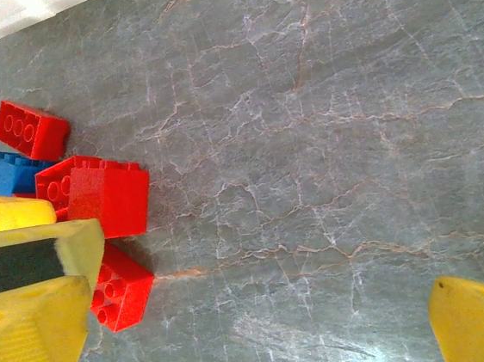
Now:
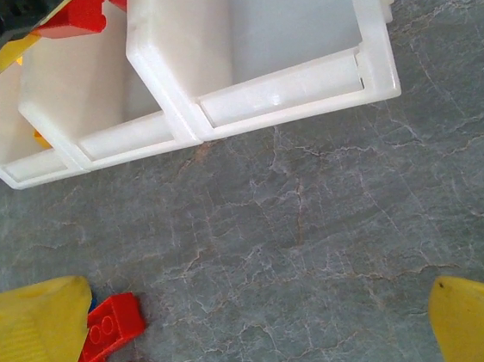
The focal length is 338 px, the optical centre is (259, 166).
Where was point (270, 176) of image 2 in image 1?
[270, 8]
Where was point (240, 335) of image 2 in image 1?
[217, 197]
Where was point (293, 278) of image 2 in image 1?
[286, 127]
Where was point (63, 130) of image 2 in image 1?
out of view
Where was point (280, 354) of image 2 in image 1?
[262, 215]
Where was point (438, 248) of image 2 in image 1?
[479, 75]
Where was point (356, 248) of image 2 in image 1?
[370, 84]
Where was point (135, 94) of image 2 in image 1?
out of view
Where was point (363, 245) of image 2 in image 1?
[378, 80]
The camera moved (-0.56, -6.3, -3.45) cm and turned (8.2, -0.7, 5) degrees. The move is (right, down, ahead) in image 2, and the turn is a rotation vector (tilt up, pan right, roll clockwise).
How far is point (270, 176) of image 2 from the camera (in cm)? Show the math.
In image 1: (270, 8)
Lens distortion: small
Without the rotation = (270, 8) rotated by (-8.2, 0.7, -5) degrees = (262, 63)
Parallax in y = 63 - 176 = -113 px
Pixels from centre = 63 - 166 = -103 px
Depth = (focal length * move down - pixels from centre * move ahead) / parallax = (338 * (-6.3) - (-103) * (-3.45)) / (-113) = (-2129.4 - 355.35) / (-113) = -2484.75 / (-113) = 22.0 cm
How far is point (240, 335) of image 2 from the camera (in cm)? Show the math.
In image 1: (217, 197)
Lens distortion: small
Without the rotation = (217, 197) rotated by (-8.2, 0.7, -5) degrees = (225, 250)
Parallax in y = 250 - 335 = -85 px
Pixels from centre = 250 - 166 = 84 px
Depth = (focal length * move down - pixels from centre * move ahead) / parallax = (338 * (-6.3) - 84 * (-3.45)) / (-85) = (-2129.4 - (-289.8)) / (-85) = -1839.6 / (-85) = 21.6 cm
